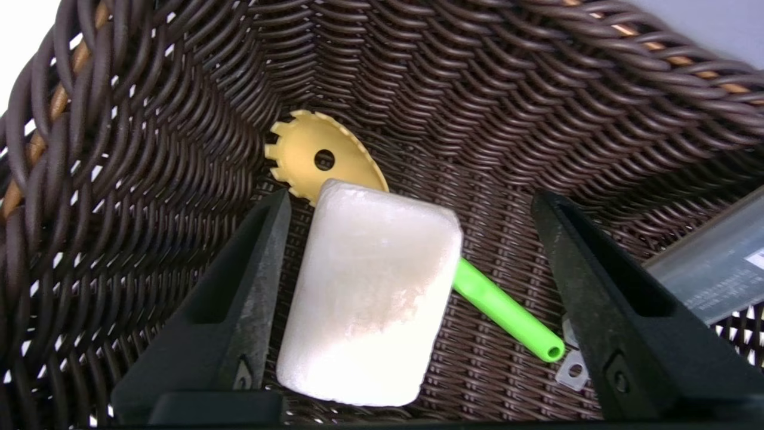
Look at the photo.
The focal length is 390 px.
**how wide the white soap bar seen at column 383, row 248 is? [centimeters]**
5.9 centimeters.

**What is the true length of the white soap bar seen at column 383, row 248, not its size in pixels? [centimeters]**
8.4 centimeters.

